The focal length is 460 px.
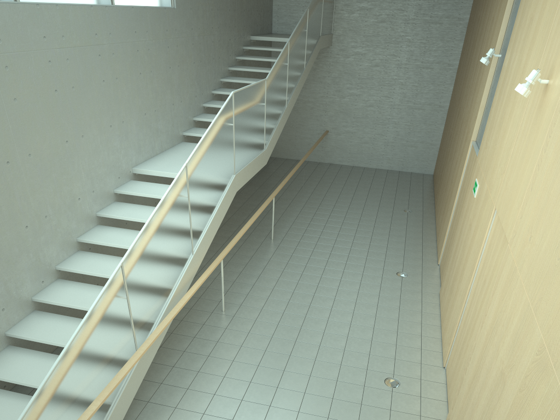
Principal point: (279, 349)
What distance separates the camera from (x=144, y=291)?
4503 mm

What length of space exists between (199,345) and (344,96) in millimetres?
9542

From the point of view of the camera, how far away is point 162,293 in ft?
16.1

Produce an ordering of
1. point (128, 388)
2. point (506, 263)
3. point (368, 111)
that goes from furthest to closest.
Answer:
point (368, 111), point (128, 388), point (506, 263)

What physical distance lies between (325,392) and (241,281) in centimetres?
282

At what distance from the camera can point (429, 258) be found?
8374 mm

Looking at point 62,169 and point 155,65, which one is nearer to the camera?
point 62,169

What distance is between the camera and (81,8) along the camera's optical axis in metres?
5.15

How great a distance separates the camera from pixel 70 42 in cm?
508

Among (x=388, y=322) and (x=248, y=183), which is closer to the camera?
(x=388, y=322)

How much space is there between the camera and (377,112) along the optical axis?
12.3m

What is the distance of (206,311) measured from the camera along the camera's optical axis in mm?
6605

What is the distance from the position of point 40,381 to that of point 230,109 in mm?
3964

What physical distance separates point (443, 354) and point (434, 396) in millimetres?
805

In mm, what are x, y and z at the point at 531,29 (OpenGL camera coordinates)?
(2374, 3010, -4379)

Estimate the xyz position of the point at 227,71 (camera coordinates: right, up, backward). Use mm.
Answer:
(-1074, 5653, -9457)

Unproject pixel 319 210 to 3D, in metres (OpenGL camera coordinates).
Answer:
(0.85, 3.01, -10.12)

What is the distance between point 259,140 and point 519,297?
17.4 feet

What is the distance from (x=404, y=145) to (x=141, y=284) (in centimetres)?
1059

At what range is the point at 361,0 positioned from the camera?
11032 millimetres

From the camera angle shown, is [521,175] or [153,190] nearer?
[521,175]

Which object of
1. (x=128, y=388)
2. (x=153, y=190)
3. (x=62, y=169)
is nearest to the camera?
(x=128, y=388)

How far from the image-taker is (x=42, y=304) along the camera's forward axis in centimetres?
539
